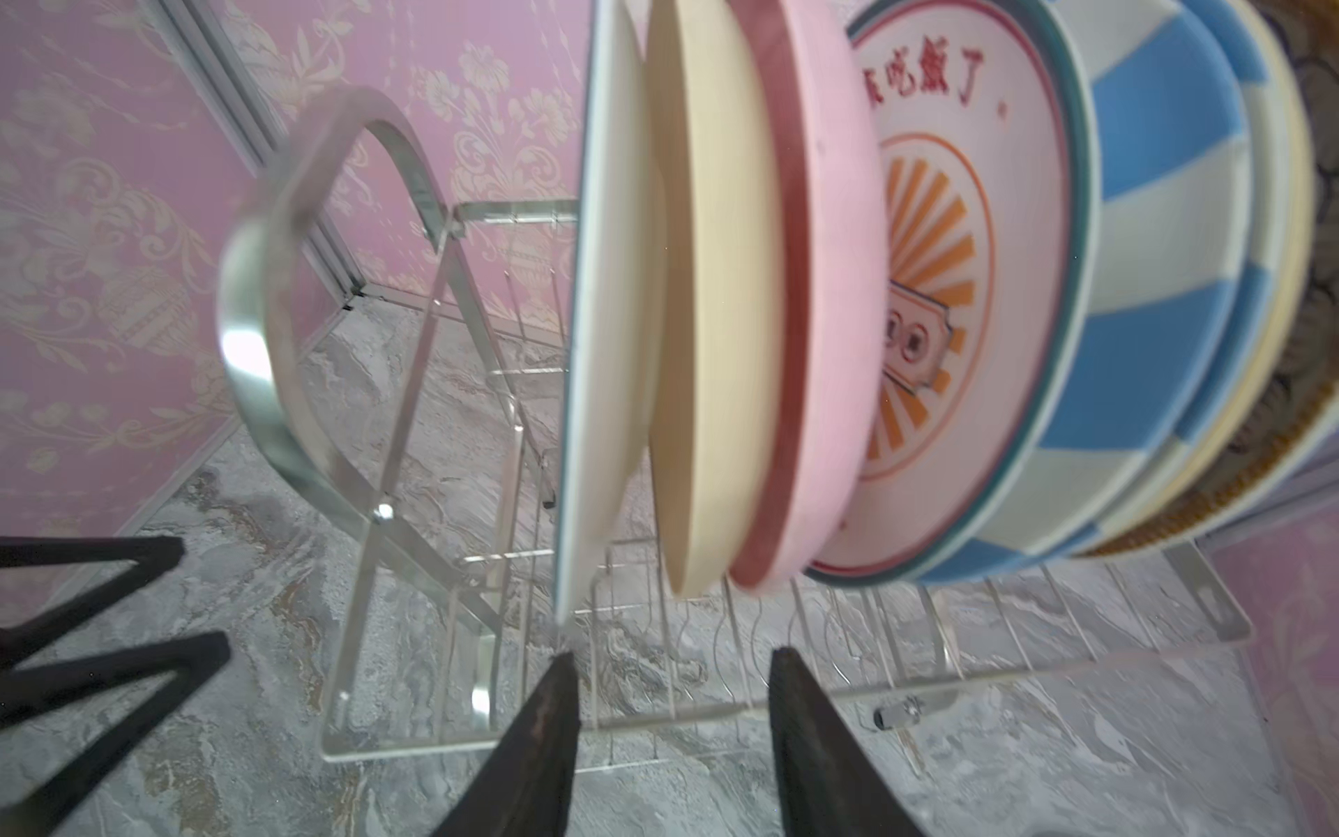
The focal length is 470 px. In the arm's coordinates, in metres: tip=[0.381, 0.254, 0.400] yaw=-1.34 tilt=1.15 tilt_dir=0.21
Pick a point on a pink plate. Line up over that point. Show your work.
Pink plate: pixel (830, 164)
Spot straight below the gripper: (655, 787)
Gap right in the picture ≈ 0.028 m
Gap up in the picture ≈ 0.070 m
Picture right, in the arm's axes = (cos(yaw), sin(yaw)) = (cos(-1.34), sin(-1.34)) = (0.229, -0.973)
Picture up, in the arm's axes = (-sin(yaw), cos(yaw)) = (0.973, 0.229)
Move = gap right × picture right + gap up × picture up = 0.028 × (0.229, -0.973) + 0.070 × (0.973, 0.229) = (0.075, -0.011) m
New position = tip + move = (0.381, 0.254) + (0.075, -0.011) = (0.456, 0.243) m
Distance to move = √(0.075² + (-0.011)²) = 0.076 m
Already lined up (within 0.02 m)? 0.076 ≥ 0.02, so no
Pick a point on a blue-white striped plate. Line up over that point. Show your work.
Blue-white striped plate: pixel (1174, 224)
Spot straight below the gripper: (655, 787)
Gap right in the picture ≈ 0.112 m
Gap up in the picture ≈ 0.076 m
Picture right, in the arm's axes = (cos(yaw), sin(yaw)) = (cos(-1.34), sin(-1.34)) = (0.229, -0.973)
Picture up, in the arm's axes = (-sin(yaw), cos(yaw)) = (0.973, 0.229)
Move = gap right × picture right + gap up × picture up = 0.112 × (0.229, -0.973) + 0.076 × (0.973, 0.229) = (0.100, -0.092) m
New position = tip + move = (0.381, 0.254) + (0.100, -0.092) = (0.481, 0.162) m
Distance to move = √(0.100² + (-0.092)²) = 0.136 m
Already lined up (within 0.02 m)? 0.136 ≥ 0.02, so no
